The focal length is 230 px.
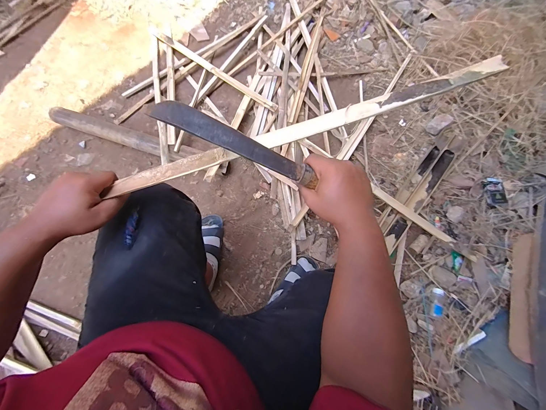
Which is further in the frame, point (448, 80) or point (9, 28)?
point (9, 28)

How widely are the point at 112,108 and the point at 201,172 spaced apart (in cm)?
53.7

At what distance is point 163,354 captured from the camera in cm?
30.3

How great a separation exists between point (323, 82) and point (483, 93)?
27.80 inches

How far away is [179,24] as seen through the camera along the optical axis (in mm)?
1218

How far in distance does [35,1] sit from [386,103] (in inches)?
77.71

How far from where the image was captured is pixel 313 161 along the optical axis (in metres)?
0.35

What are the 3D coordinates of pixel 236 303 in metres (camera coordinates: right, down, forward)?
(-0.126, 0.338, 0.792)

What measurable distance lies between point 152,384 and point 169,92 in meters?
1.10

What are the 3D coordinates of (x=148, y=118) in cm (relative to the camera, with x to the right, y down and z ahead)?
(-55.8, -38.6, 103.8)

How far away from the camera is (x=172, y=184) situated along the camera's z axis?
0.91m

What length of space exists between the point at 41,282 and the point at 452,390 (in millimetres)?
1370

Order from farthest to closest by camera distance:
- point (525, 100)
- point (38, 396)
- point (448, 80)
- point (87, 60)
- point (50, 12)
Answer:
1. point (50, 12)
2. point (87, 60)
3. point (525, 100)
4. point (448, 80)
5. point (38, 396)

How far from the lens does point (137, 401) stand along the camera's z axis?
0.24 m

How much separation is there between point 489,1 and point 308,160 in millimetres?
1440

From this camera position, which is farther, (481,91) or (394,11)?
(394,11)

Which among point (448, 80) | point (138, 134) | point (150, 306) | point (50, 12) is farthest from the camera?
point (50, 12)

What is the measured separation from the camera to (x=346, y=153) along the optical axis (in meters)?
0.94

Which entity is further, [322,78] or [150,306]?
[322,78]

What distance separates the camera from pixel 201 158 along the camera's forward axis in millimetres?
359

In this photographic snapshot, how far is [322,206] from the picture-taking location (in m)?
0.33

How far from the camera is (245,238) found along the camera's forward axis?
2.809 feet

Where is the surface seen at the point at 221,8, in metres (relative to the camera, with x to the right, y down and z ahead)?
(-0.275, -1.055, 1.243)
